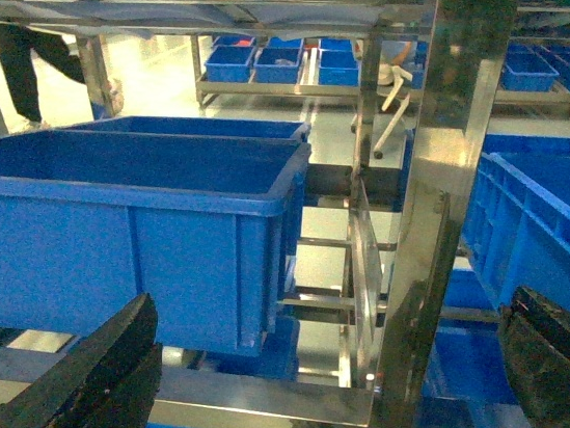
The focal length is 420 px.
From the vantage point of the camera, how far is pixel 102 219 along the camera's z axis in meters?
0.394

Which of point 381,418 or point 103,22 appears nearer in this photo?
point 381,418

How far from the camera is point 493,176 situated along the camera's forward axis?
0.537 metres

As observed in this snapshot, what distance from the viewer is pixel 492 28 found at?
0.195 meters

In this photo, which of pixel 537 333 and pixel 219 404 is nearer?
pixel 537 333

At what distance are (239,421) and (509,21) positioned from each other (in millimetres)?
368

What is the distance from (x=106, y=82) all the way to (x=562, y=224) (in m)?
1.023

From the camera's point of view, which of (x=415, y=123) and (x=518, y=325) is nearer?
(x=518, y=325)

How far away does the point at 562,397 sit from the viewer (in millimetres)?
81

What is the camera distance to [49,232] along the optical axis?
41.0 centimetres

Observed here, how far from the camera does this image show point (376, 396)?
33.3cm

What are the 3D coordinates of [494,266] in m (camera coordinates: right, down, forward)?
(0.264, 0.066, 0.521)

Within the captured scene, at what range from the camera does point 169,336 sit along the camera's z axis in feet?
1.417

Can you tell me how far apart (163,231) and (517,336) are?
0.338 metres

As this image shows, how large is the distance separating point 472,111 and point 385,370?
7.96 inches

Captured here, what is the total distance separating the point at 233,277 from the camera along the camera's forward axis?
0.394 meters

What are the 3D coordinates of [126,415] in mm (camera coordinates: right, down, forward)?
(-32, 40, 84)

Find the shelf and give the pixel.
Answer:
(442,194)
